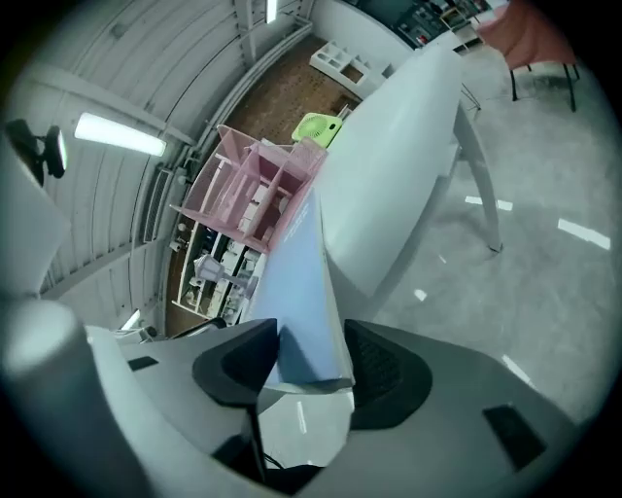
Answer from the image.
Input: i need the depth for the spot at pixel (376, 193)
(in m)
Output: 0.103 meters
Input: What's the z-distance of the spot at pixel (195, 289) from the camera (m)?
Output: 2.422 meters
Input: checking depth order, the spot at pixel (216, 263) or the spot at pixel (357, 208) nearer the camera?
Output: the spot at pixel (357, 208)
